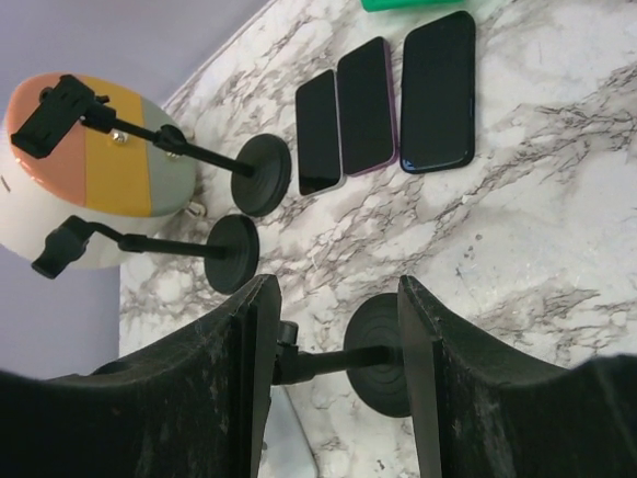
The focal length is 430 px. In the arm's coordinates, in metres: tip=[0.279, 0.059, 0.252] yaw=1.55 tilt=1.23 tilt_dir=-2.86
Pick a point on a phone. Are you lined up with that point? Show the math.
Phone: pixel (439, 49)
Where the gripper would land if lowered vertically: (550, 311)
Offset right in the picture ≈ -0.065 m
Offset up in the picture ≈ 0.250 m
Picture right, in the arm's axes = (cos(yaw), sin(yaw)) = (cos(1.55), sin(1.55)) = (0.021, 1.000)
Picture up, in the arm's axes = (-sin(yaw), cos(yaw)) = (-1.000, 0.021)
Move = offset right × picture right + offset up × picture up = -0.065 × (0.021, 1.000) + 0.250 × (-1.000, 0.021) = (-0.251, -0.060) m
New position = tip + move = (0.279, 0.059) + (-0.251, -0.060) = (0.028, -0.001) m
Length of the move = √((-0.251)² + (-0.060)²) = 0.258 m
Lined up (within 0.02 m)? 0.258 ≥ 0.02, so no
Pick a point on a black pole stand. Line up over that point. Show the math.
Black pole stand: pixel (261, 170)
Where the gripper would land if lowered vertically: (550, 311)
Offset right in the picture ≈ -0.325 m
Offset up in the picture ≈ 0.194 m
Picture right, in the arm's axes = (cos(yaw), sin(yaw)) = (cos(1.55), sin(1.55)) = (0.021, 1.000)
Picture up, in the arm's axes = (-sin(yaw), cos(yaw)) = (-1.000, 0.021)
Move = offset right × picture right + offset up × picture up = -0.325 × (0.021, 1.000) + 0.194 × (-1.000, 0.021) = (-0.201, -0.321) m
New position = tip + move = (0.279, 0.059) + (-0.201, -0.321) = (0.078, -0.262) m
Length of the move = √((-0.201)² + (-0.321)²) = 0.379 m
Lined up already (within 0.02 m)? 0.379 ≥ 0.02, so no
